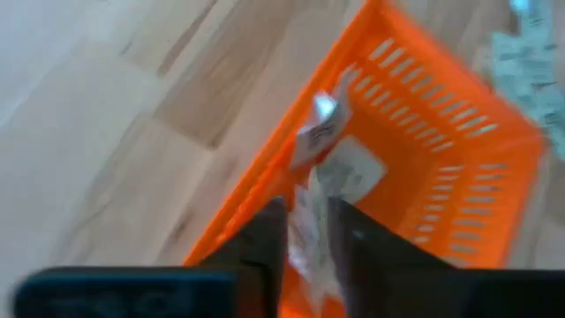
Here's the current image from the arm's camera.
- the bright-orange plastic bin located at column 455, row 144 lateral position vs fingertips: Right 0.09 meters
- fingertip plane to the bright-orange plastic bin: 0.06 meters
